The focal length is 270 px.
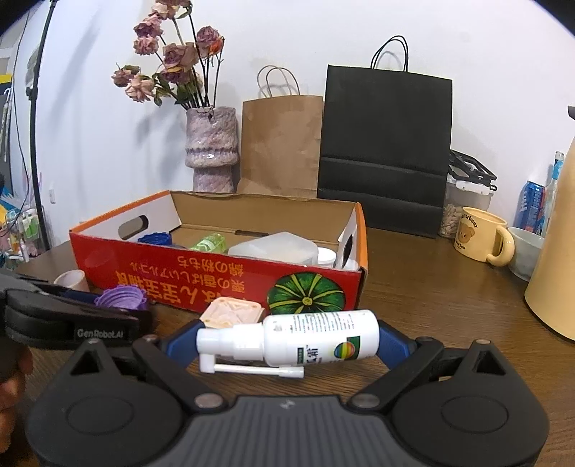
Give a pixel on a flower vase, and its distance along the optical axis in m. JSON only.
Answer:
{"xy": [212, 147], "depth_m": 0.567}

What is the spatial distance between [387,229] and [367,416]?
0.51 m

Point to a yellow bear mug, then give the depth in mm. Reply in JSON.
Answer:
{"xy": [482, 238], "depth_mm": 377}

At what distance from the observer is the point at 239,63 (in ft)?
1.86

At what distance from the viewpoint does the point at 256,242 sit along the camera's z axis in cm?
29.1

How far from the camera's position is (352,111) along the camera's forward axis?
1.491ft

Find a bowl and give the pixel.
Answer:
(526, 251)

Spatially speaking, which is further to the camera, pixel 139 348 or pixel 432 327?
pixel 432 327

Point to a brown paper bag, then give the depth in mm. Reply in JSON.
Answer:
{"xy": [280, 143], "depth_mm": 566}

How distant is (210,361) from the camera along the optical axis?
0.12 meters

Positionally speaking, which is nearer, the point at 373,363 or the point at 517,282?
the point at 373,363

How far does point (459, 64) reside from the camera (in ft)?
1.32

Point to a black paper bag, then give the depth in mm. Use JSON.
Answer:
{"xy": [384, 154], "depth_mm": 465}

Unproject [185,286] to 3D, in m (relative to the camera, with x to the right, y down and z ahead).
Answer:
(-0.091, 0.024, 0.224)

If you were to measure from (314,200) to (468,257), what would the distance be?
29.9 cm

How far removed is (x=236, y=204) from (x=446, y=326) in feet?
1.17

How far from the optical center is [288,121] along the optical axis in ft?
1.79

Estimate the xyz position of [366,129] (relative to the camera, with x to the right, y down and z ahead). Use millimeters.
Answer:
(150, -252, 460)

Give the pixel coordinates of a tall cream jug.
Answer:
(555,266)

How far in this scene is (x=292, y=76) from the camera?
1.799 feet

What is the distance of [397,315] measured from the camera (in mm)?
256

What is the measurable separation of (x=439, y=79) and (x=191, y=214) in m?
0.54
